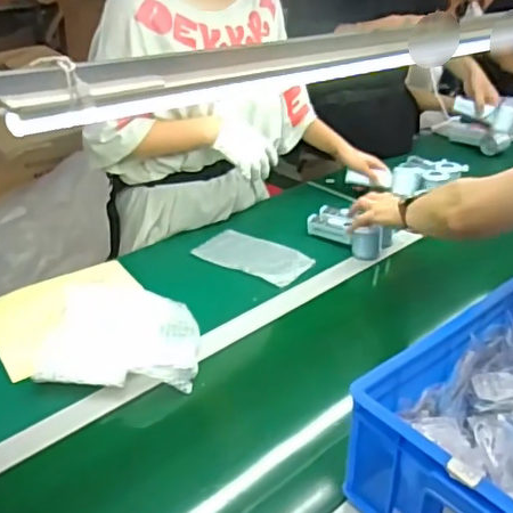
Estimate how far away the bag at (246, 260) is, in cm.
120.0
